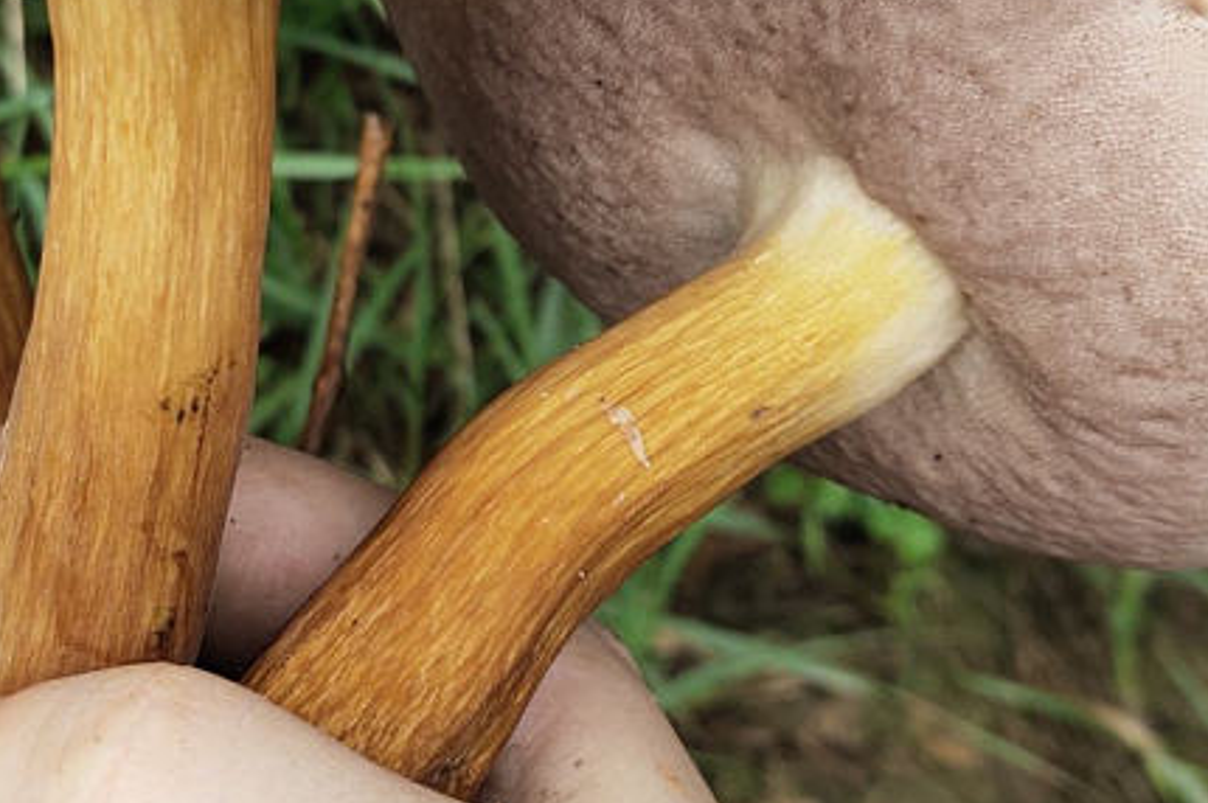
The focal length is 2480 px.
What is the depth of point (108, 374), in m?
0.23
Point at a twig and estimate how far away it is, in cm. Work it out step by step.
Pixel: (346, 279)
Edges: (313, 450), (380, 116)
Apparent size = √((380 − 313)² + (450 − 116)²) = 341 px
True size ≈ 4.1 cm
Depth = focal length × true size / apparent size = 2480 × 4.1 / 341 = 29.8 cm
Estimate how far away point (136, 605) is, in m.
0.24
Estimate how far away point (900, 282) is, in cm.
25.7
